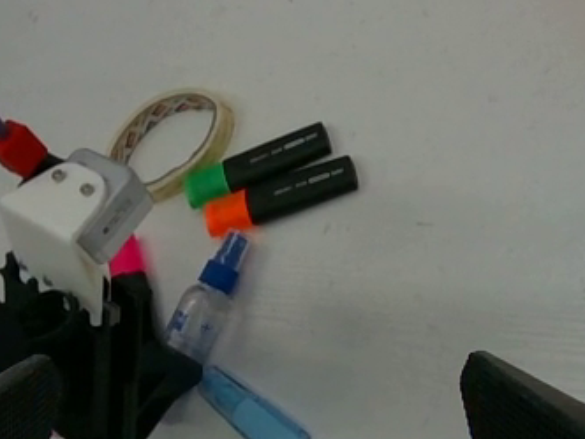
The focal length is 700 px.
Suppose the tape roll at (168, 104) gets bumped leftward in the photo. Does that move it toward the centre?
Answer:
No
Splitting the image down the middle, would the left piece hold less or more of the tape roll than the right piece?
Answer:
More
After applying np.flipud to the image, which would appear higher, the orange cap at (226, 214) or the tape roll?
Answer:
The orange cap
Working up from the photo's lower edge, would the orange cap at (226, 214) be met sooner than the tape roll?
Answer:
Yes
